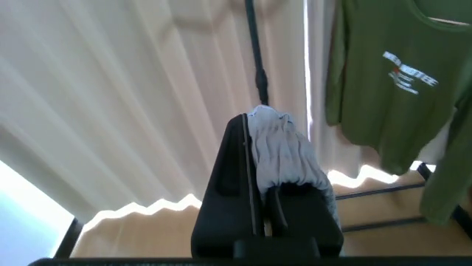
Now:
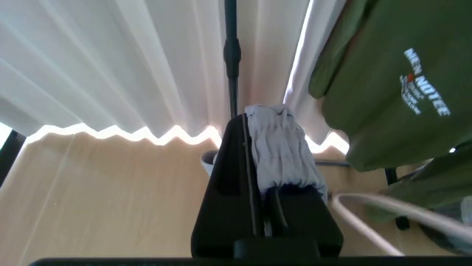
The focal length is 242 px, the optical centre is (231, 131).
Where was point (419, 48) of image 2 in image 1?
[392, 47]
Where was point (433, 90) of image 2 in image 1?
[416, 70]
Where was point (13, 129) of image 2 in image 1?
[74, 217]
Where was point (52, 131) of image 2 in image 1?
[106, 217]
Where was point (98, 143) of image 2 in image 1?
[147, 220]
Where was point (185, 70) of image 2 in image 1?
[222, 124]
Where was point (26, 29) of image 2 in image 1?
[106, 115]
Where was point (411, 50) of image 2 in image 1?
[387, 52]
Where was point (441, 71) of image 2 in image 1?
[414, 56]
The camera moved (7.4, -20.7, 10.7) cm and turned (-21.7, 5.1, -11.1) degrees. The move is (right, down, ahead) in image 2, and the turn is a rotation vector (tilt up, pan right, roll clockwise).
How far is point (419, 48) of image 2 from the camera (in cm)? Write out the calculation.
Same point in image 1: (392, 47)
Lens distortion: small
Without the rotation = (392, 47) rotated by (21.7, -5.1, 11.1) degrees = (415, -27)
Shift in y = -27 - 48 = -75 px
Pixels from centre = -27 - 131 = -158 px
Depth = (focal length · move down - pixels from centre · move ahead) / shift = (242 · (-20.7) - (-158) · 10.7) / (-75) = (-5009.4 - (-1690.6)) / (-75) = -3318.8 / (-75) = 44.3 cm
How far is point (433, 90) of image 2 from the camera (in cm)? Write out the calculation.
Same point in image 1: (416, 70)
Lens distortion: too large to triangulate
Estimated depth ≈ 45.8 cm
